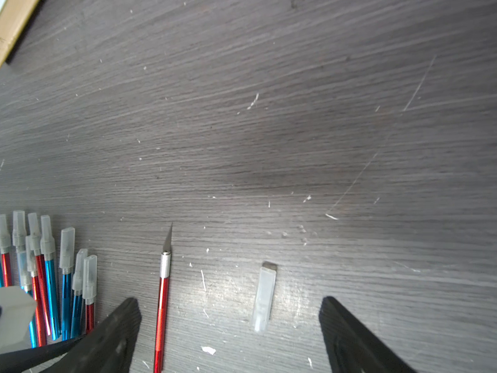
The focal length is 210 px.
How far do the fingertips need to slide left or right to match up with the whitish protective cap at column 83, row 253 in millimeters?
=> 166 left
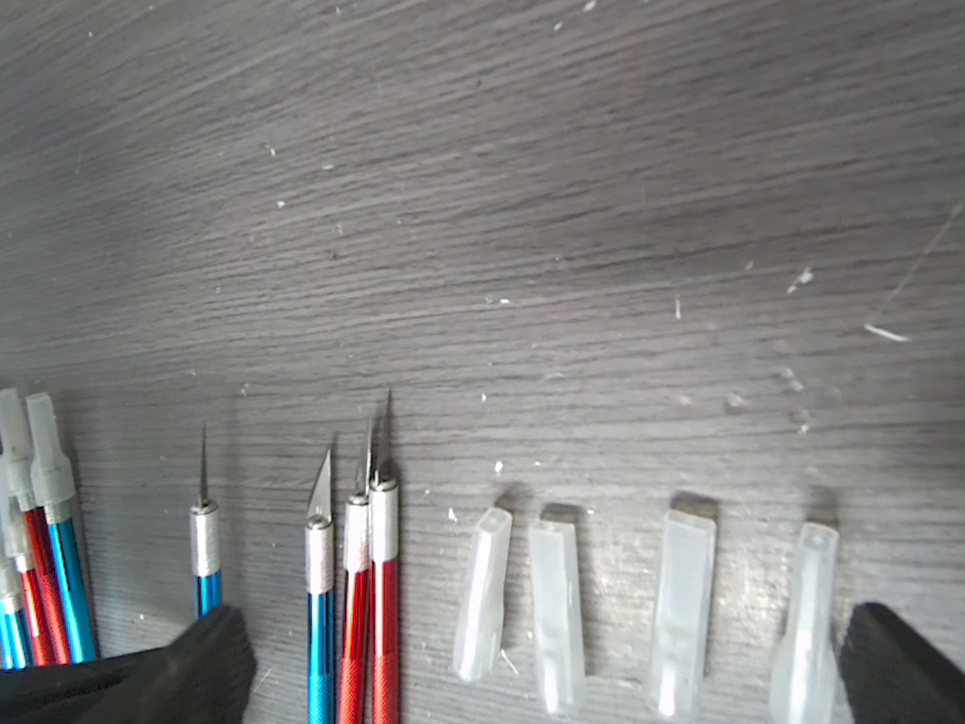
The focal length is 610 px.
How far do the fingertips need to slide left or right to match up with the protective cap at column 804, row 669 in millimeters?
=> 51 right
